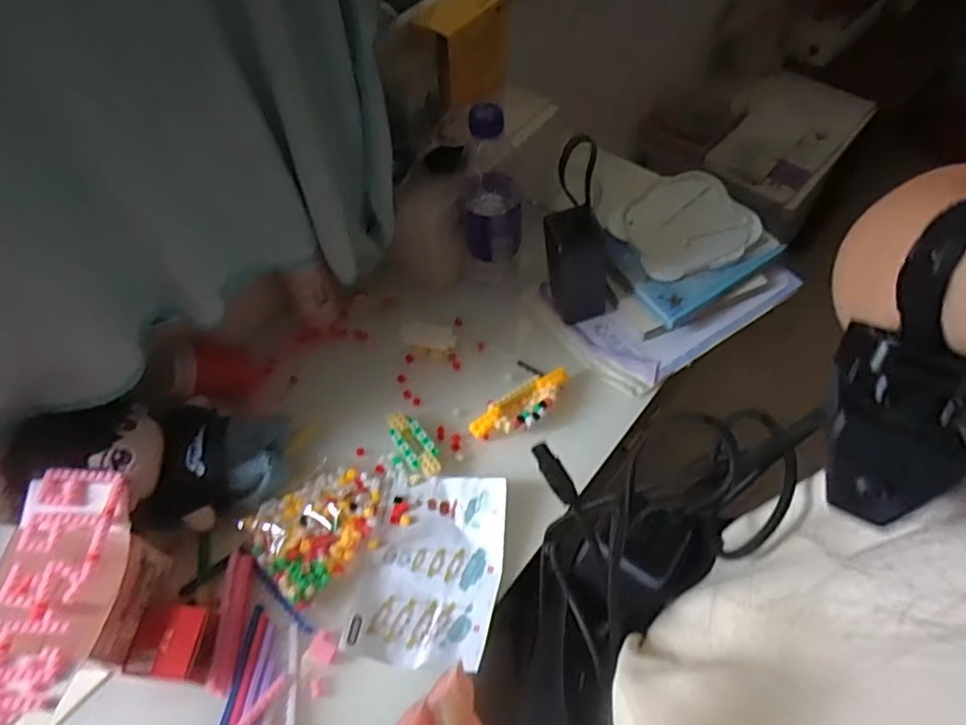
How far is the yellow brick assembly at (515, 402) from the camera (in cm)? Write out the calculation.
Edges: (470, 434), (568, 375)
True span ≈ 11.5 cm
Apparent span = √((568 - 470)² + (434 - 375)²) = 114 px
Focal length ≈ 610 px
Distance from the camera = focal length · true span / apparent span = 610 · 11.5 / 114 = 61.5 cm
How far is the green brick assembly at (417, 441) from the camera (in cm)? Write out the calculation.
Edges: (398, 413), (430, 477)
True span ≈ 7.0 cm
Apparent span = √((430 - 398)² + (477 - 413)²) = 72 px
Distance from the camera = focal length · true span / apparent span = 610 · 7.0 / 72 = 59.3 cm
